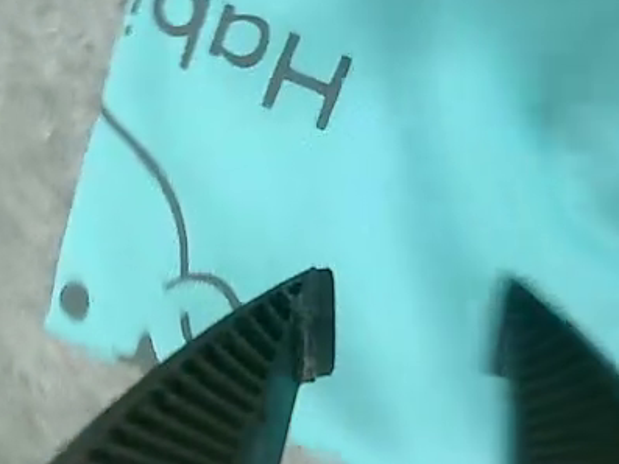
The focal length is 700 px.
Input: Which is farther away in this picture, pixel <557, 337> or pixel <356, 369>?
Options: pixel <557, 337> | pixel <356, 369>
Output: pixel <356, 369>
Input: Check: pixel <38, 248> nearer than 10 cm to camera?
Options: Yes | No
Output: No
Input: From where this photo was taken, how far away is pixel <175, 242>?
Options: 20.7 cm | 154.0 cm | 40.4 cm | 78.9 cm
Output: 20.7 cm
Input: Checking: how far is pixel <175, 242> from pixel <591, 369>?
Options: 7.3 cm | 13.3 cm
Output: 13.3 cm
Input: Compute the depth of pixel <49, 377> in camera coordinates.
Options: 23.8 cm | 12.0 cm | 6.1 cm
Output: 23.8 cm
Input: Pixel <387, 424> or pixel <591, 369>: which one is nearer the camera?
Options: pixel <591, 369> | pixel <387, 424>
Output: pixel <591, 369>
